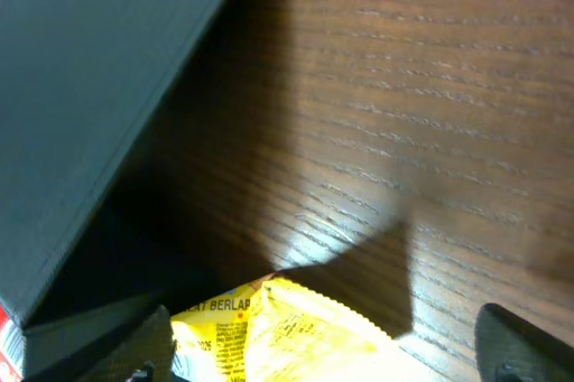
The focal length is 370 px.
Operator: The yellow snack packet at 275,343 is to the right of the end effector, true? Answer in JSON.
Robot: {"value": false}
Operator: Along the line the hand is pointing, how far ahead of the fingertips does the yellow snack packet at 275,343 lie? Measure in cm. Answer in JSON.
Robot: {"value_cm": 2.2}
